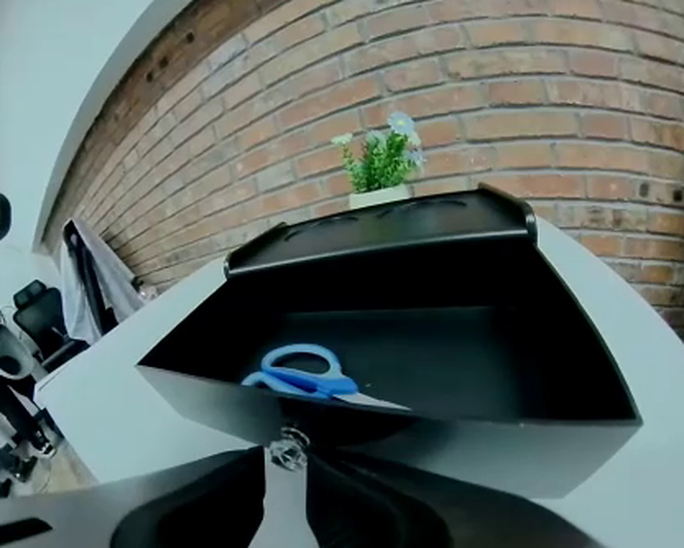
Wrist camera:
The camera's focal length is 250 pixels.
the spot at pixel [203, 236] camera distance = 79.8 cm
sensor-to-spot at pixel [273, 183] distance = 64.9 cm
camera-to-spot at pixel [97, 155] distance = 76.0 cm
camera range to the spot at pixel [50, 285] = 145.6 cm
